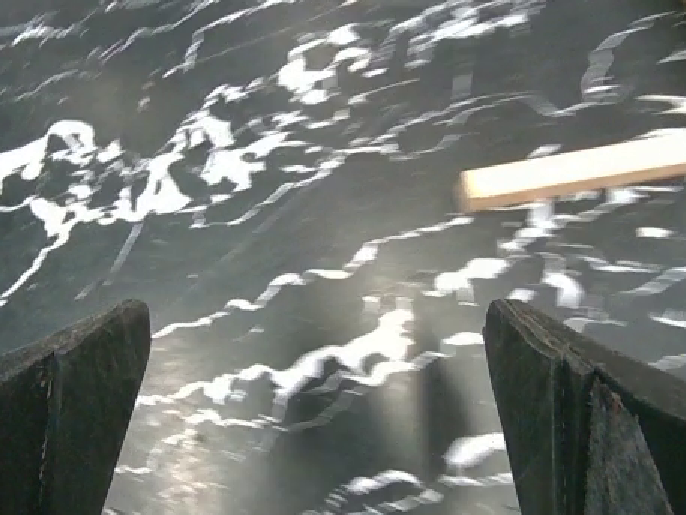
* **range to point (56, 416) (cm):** 10.1
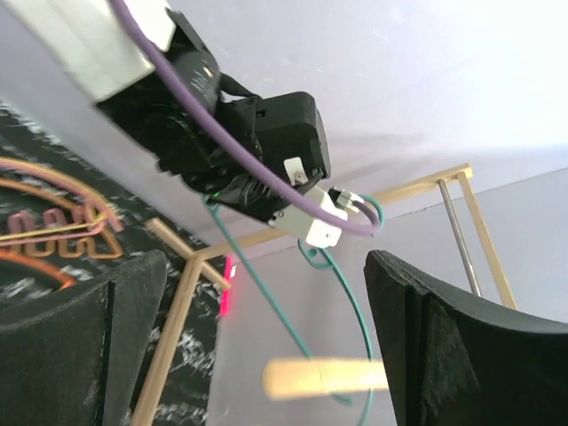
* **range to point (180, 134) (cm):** 23.1
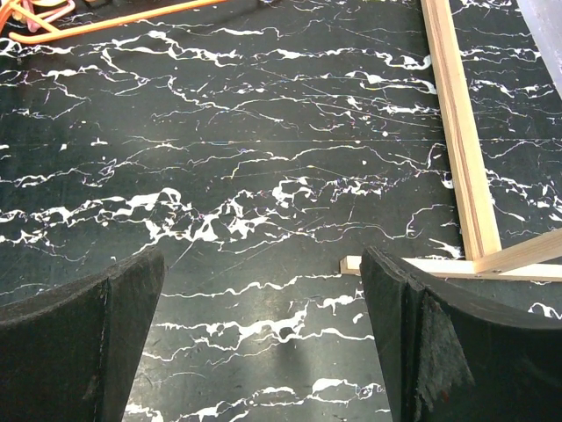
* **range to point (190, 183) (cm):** 35.1
